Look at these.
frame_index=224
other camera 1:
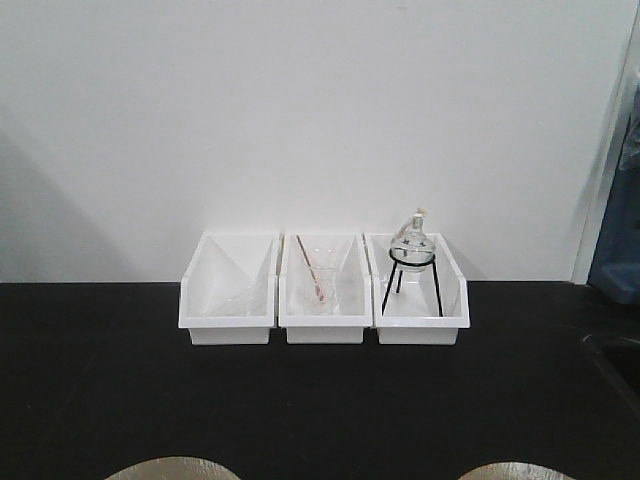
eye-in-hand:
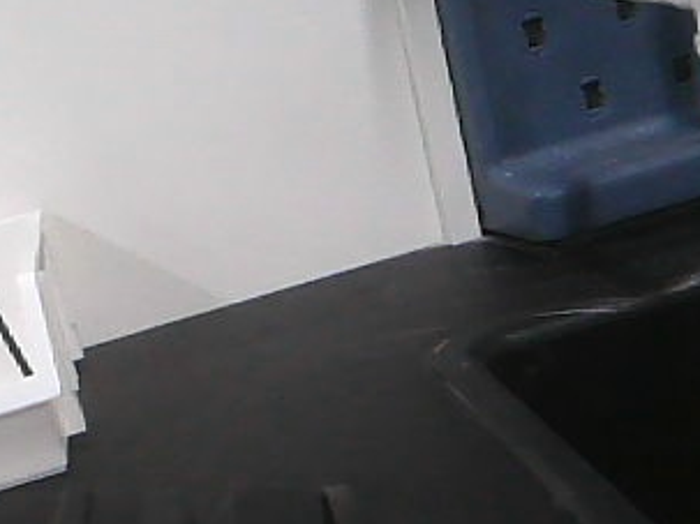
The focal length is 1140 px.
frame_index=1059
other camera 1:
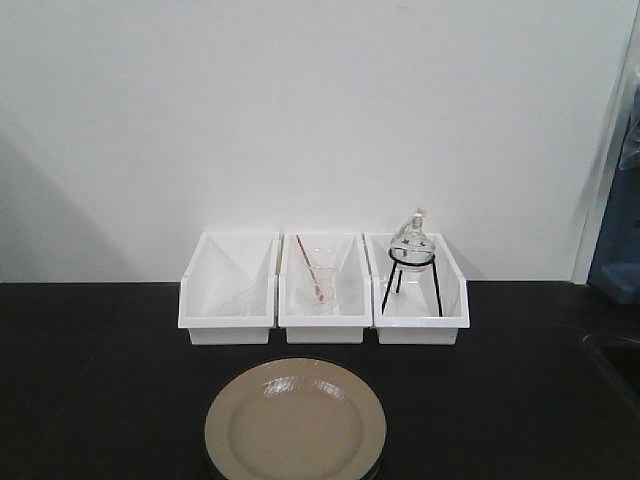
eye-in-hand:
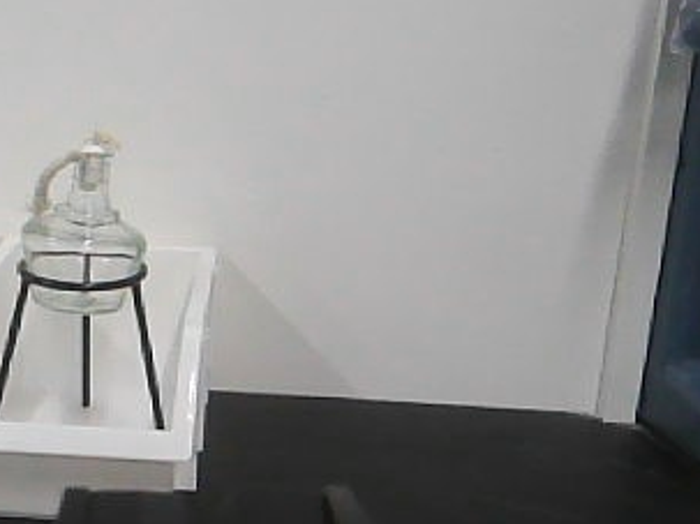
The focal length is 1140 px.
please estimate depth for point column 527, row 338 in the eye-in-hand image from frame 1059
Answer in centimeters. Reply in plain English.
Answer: I'd estimate 86.6 centimetres.
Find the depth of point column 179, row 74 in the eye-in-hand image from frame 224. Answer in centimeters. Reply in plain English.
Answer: Depth: 81.8 centimetres.
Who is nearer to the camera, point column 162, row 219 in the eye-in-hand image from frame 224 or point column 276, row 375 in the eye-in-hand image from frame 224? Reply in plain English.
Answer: Point column 276, row 375 in the eye-in-hand image from frame 224 is closer.
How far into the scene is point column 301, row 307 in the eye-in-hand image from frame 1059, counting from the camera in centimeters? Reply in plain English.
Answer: About 84.9 centimetres from the camera.
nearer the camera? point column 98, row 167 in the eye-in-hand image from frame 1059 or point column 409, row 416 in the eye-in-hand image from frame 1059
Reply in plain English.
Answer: Point column 98, row 167 in the eye-in-hand image from frame 1059 is closest.
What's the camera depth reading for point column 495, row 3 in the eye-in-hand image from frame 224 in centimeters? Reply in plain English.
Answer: 82.8 centimetres.
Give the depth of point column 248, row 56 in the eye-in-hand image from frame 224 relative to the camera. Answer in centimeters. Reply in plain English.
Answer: Point column 248, row 56 in the eye-in-hand image from frame 224 sits about 82.7 centimetres away.
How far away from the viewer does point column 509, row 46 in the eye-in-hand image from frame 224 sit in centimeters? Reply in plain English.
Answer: Maybe 83.9 centimetres.
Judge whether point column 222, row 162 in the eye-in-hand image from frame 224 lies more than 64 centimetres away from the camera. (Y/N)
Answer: Y
